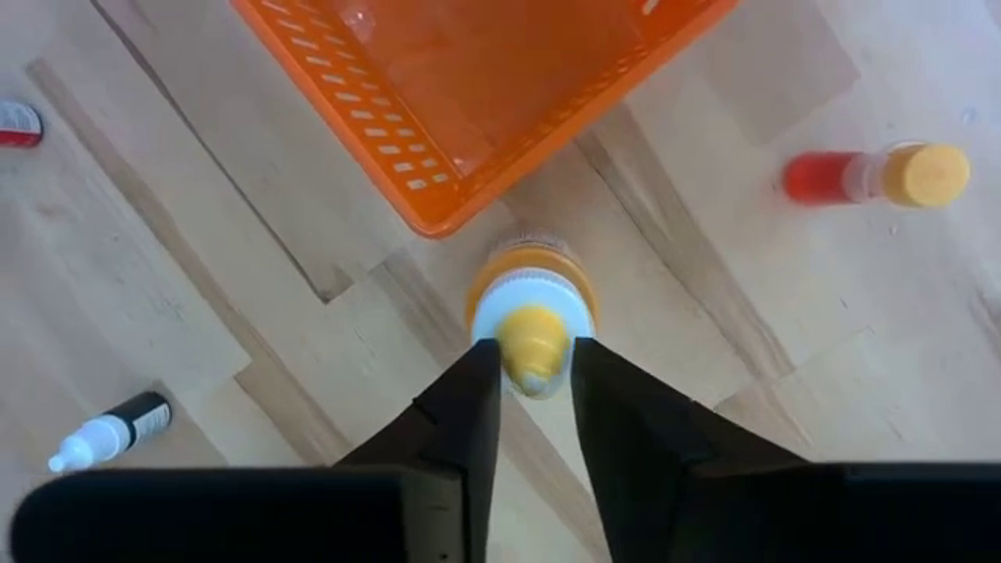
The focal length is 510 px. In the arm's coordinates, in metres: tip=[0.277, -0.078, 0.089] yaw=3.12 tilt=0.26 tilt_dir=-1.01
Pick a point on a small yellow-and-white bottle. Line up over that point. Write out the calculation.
Small yellow-and-white bottle: at (534, 302)
Spot straight below the gripper: (548, 367)
Error right in the image ≈ -0.003 m
Error up in the image ≈ 0.013 m
Image right, in the arm's axes = (cos(yaw), sin(yaw)) = (cos(3.12), sin(3.12)) = (-1.000, 0.022)
Image up, in the arm's axes = (-sin(yaw), cos(yaw)) = (-0.022, -1.000)
Move = error right × image right + error up × image up = -0.003 × (-1.000, 0.022) + 0.013 × (-0.022, -1.000) = (0.003, -0.013) m
Target = tip + move = (0.277, -0.078) + (0.003, -0.013) = (0.280, -0.091) m
Length of the move = √(0.003² + (-0.013)²) = 0.013 m
Lined up before the move (within 0.02 m)? 0.013 < 0.02, so yes
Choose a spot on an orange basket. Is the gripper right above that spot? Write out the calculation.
Orange basket: at (454, 86)
Spot straight below the gripper: (548, 367)
Error right in the image ≈ -0.042 m
Error up in the image ≈ 0.079 m
Image right, in the arm's axes = (cos(yaw), sin(yaw)) = (cos(3.12), sin(3.12)) = (-1.000, 0.022)
Image up, in the arm's axes = (-sin(yaw), cos(yaw)) = (-0.022, -1.000)
Move = error right × image right + error up × image up = -0.042 × (-1.000, 0.022) + 0.079 × (-0.022, -1.000) = (0.040, -0.080) m
Target = tip + move = (0.277, -0.078) + (0.040, -0.080) = (0.317, -0.158) m
Length of the move = √(0.040² + (-0.080)²) = 0.089 m
Lined up (within 0.02 m)? 0.089 ≥ 0.02, so no
